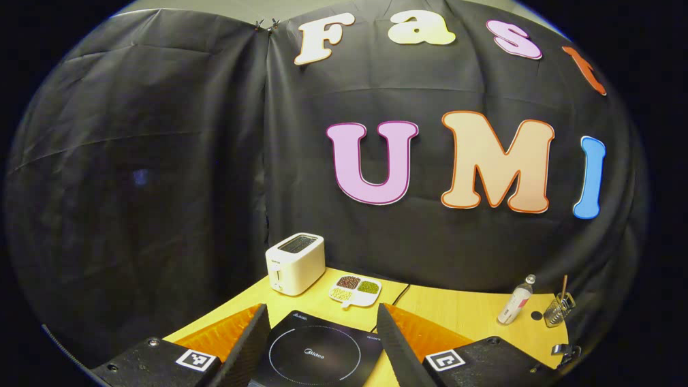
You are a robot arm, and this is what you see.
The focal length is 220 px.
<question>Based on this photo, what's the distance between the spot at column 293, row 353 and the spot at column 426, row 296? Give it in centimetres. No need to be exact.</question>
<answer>I get 43cm.</answer>
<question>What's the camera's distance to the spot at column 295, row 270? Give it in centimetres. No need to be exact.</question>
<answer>The depth is 57cm.</answer>
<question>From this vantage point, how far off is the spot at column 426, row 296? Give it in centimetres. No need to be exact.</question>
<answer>56cm.</answer>
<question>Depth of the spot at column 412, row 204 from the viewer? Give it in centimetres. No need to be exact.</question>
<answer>It's about 58cm away.</answer>
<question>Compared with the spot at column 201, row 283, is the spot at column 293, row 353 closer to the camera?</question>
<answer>Yes.</answer>
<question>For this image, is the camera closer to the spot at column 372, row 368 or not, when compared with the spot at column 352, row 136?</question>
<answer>Yes.</answer>
